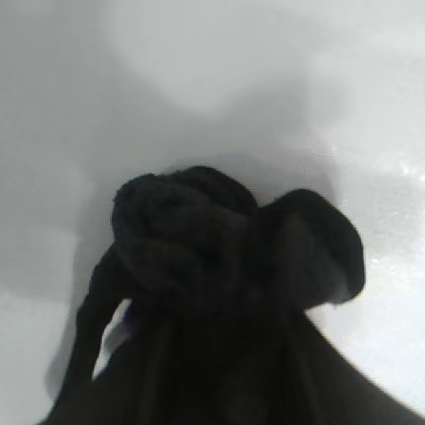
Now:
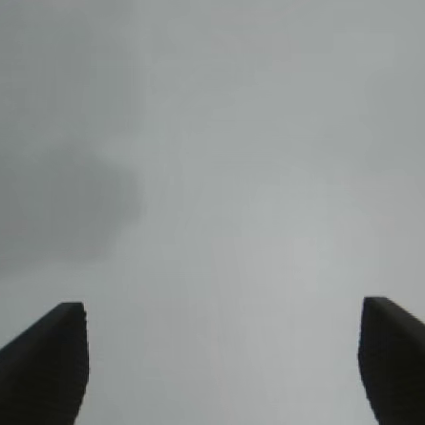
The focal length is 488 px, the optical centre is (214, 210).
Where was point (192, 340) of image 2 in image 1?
out of view
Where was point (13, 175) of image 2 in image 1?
out of view
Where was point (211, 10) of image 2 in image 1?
out of view
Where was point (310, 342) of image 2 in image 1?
out of view
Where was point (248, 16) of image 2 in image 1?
out of view
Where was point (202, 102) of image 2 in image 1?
out of view
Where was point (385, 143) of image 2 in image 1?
out of view
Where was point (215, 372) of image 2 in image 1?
out of view
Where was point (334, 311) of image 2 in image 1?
out of view
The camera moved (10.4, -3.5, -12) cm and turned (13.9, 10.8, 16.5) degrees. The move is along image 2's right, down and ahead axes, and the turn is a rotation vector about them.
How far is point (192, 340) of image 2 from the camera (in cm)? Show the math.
Match in image 1: out of view, so can't triangulate
Depth by eye: about 28.2 cm
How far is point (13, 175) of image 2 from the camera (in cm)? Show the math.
Match in image 1: out of view, so can't triangulate
Depth by eye: about 26.2 cm
